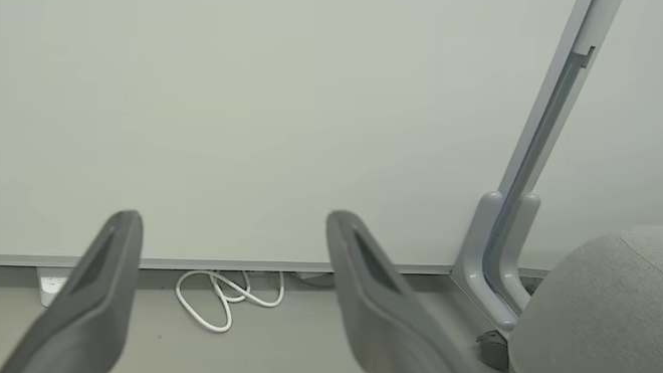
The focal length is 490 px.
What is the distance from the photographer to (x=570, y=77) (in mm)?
850

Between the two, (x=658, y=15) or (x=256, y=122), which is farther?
(x=658, y=15)

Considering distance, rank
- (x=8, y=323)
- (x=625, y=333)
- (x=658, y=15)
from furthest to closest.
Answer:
(x=658, y=15) > (x=8, y=323) > (x=625, y=333)

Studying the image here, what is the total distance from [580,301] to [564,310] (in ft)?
0.086

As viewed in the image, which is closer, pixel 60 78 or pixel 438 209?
pixel 60 78

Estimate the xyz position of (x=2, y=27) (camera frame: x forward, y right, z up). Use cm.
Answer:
(56.0, -41.3, 20.3)

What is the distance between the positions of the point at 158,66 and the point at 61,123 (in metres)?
0.159

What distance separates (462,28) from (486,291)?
1.551ft

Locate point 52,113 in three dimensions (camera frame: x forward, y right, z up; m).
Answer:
(0.626, -0.382, 0.102)

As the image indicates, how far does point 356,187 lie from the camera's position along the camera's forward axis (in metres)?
0.831

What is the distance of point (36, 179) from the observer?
662 mm

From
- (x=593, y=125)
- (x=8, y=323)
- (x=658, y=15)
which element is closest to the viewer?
(x=8, y=323)

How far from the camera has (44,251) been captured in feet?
2.359

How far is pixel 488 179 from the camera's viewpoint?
0.903 meters

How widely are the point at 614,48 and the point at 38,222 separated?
0.943m

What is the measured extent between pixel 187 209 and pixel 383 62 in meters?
0.373

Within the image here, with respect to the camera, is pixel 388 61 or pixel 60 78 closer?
pixel 60 78

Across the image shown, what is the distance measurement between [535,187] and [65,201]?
31.77 inches

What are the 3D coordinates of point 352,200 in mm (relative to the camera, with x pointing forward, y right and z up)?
(841, 34, -24)

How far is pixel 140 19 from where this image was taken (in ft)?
1.992

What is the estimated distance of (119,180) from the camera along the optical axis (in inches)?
27.61

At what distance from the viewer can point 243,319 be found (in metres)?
0.821

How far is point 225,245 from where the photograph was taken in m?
0.812
